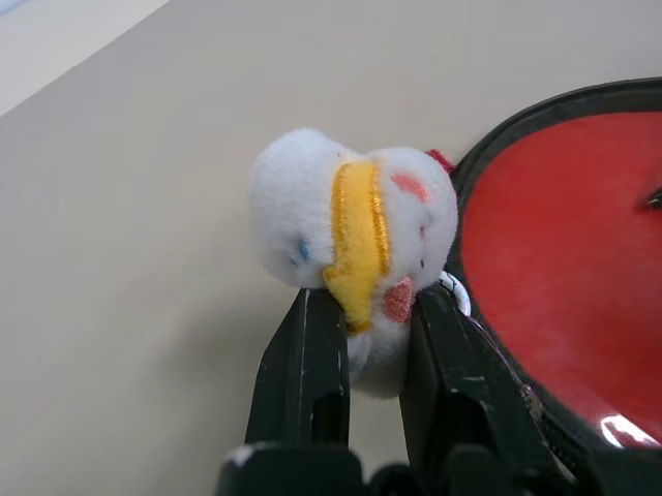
How distant is the small white plush charm at (352, 233) from the point at (279, 166) in centimetres?
Around 2 centimeters.
Is the small white plush charm at (352, 233) nearer than 5 centimeters to the camera or not? (Y/N)
N.
what's the real distance the point at (372, 330) to the point at (284, 187)
Measure in centimetres.
Around 3 centimeters.
Say which is more distant from the camera: the point at (372, 330) or the point at (349, 457).
The point at (372, 330).
Estimate the distance from the camera to the point at (284, 187). Measure in centimetres.
Around 8 centimeters.
The point at (408, 215) — depth in centimetres?
Around 8 centimeters.
